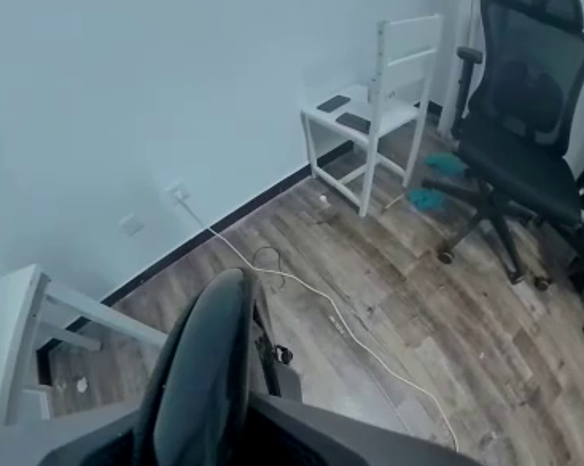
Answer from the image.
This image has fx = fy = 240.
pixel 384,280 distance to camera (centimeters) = 108.3
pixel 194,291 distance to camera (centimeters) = 110.9
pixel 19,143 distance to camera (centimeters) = 43.8
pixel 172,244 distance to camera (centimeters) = 113.9
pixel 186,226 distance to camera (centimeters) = 113.4
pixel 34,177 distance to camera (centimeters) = 52.1
